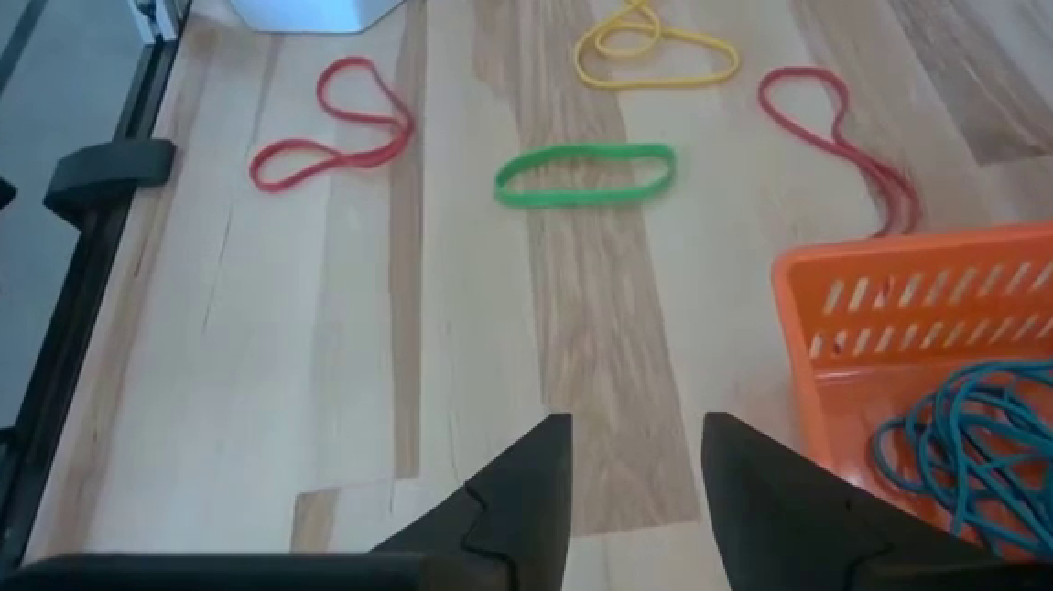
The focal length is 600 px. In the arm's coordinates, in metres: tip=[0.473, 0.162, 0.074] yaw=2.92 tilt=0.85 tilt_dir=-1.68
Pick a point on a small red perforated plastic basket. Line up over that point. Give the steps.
Small red perforated plastic basket: at (947, 295)
Where the gripper would land: (651, 519)
Error right in the image ≈ 0.086 m
Error up in the image ≈ 0.053 m
Image right, in the arm's axes = (cos(yaw), sin(yaw)) = (cos(2.92), sin(2.92)) = (-0.976, 0.220)
Image up, in the arm's axes = (-sin(yaw), cos(yaw)) = (-0.220, -0.976)
Move = error right × image right + error up × image up = 0.086 × (-0.976, 0.220) + 0.053 × (-0.220, -0.976) = (-0.096, -0.033) m
Target = tip + move = (0.473, 0.162) + (-0.096, -0.033) = (0.377, 0.129) m
Distance to move = √((-0.096)² + (-0.033)²) = 0.102 m
Already lined up (within 0.02 m)? 0.102 ≥ 0.02, so no
